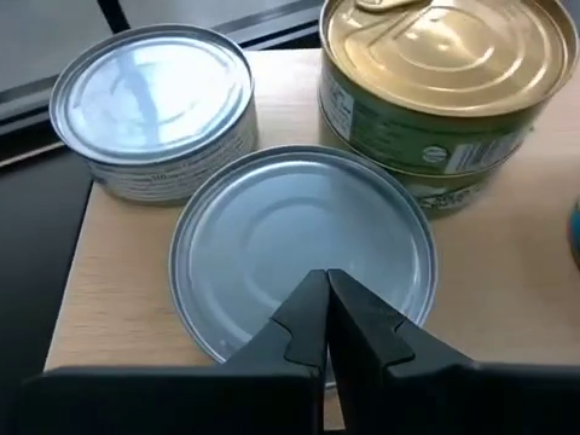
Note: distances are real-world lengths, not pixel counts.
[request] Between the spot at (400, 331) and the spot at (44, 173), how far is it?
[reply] about 22.4 centimeters
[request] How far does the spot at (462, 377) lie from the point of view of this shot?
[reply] about 3.8 centimeters
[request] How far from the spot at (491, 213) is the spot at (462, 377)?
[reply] about 15.3 centimeters
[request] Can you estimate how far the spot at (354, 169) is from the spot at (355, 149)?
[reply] about 1.1 centimeters
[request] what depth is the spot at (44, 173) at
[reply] about 22.1 centimeters
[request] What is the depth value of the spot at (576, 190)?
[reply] about 17.6 centimeters
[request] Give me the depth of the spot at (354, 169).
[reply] about 14.6 centimeters
